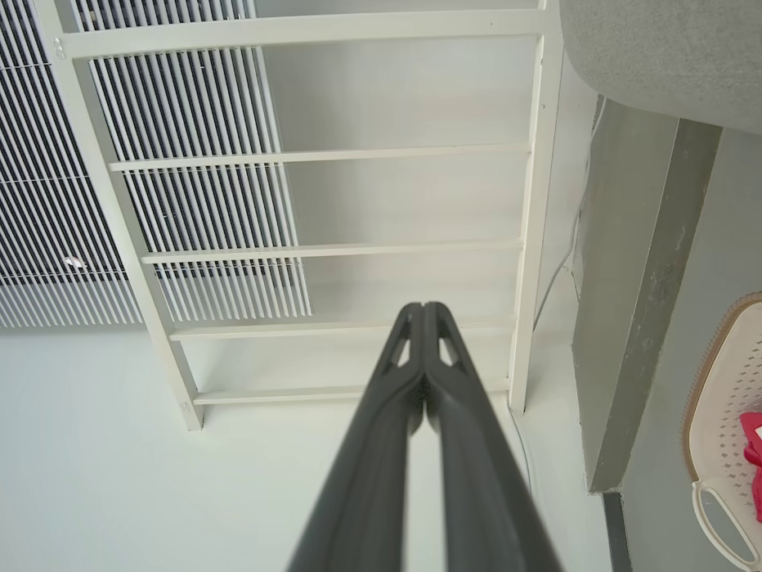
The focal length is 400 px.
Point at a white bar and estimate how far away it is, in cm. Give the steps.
Location: (486, 244)
Edge pixels: (142, 258), (521, 243)
Apparent size = sqrt((521 - 142)^2 + (258 - 243)^2) = 379 px
Actual size: about 82.8 cm
Depth = focal length * actual size / apparent size = 400 * 82.8 / 379 = 87.4 cm
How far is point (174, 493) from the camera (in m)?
1.026
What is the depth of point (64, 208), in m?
1.000
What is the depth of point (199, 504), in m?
1.016
